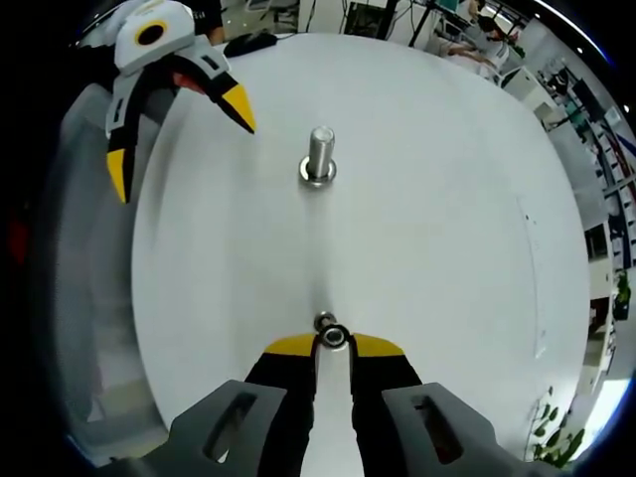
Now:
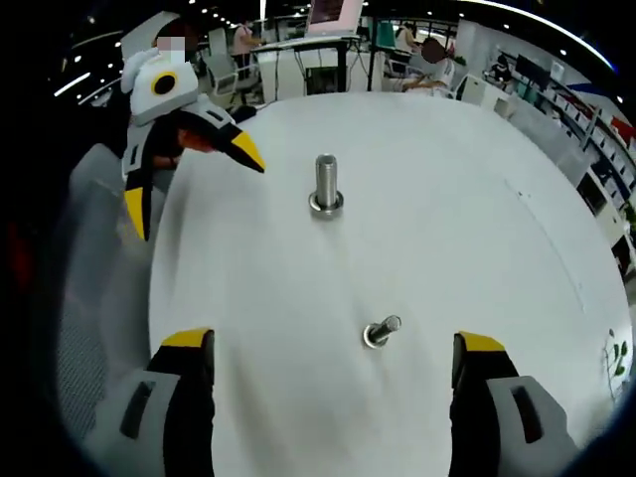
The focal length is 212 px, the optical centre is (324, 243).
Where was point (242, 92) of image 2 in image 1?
[276, 11]
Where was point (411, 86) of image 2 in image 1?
[459, 53]
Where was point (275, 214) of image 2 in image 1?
[262, 174]
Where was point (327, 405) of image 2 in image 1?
hidden
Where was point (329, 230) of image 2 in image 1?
[314, 202]
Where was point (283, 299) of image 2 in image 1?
[252, 271]
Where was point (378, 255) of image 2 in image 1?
[353, 247]
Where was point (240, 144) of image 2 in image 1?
[232, 100]
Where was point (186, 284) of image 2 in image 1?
[167, 238]
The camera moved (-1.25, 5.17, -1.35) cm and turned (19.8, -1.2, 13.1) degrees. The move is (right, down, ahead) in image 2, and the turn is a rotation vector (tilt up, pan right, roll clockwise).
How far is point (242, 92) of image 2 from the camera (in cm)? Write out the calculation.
Match in image 1: (276, 11)
Lens distortion: too large to triangulate
Depth by eye ≈ 175.1 cm
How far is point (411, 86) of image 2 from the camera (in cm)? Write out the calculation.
Match in image 1: (459, 53)
Lens distortion: too large to triangulate
Depth by eye ≈ 154.0 cm
